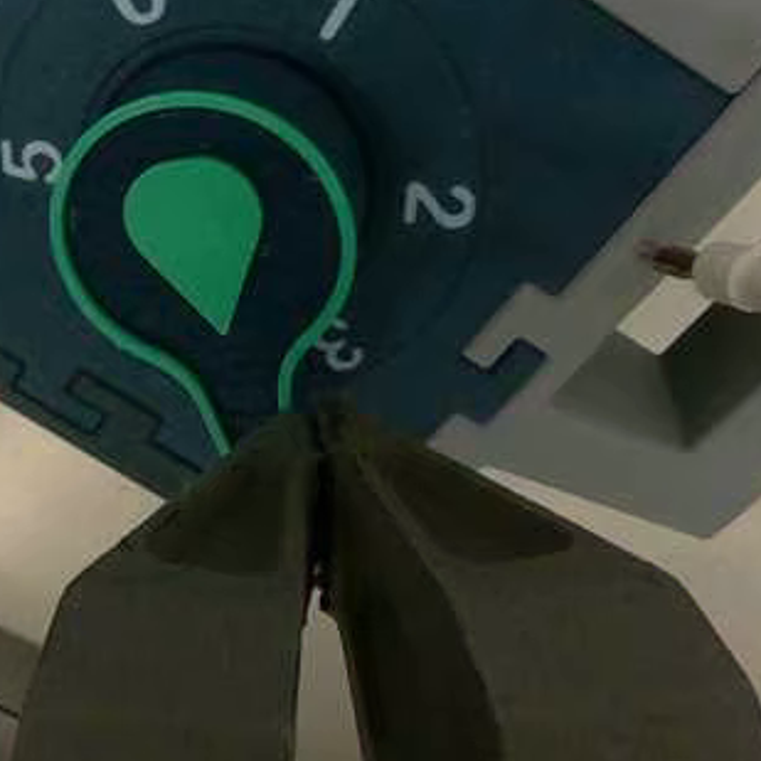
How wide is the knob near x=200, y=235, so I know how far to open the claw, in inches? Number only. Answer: 1.8
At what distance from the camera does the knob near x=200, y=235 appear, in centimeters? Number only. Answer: 13.8
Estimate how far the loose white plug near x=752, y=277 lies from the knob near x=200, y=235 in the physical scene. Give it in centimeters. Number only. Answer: 6.8
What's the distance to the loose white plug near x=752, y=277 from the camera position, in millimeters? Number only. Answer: 122
